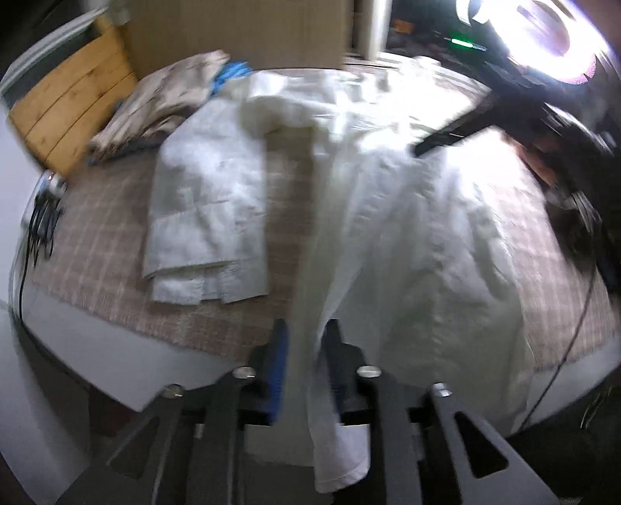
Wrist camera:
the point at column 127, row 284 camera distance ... 0.18 meters.
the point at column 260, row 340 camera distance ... 0.16 meters.
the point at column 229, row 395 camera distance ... 0.06 meters.
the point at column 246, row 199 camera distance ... 0.21 meters.
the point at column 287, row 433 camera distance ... 0.13 meters.
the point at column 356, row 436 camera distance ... 0.13 meters.
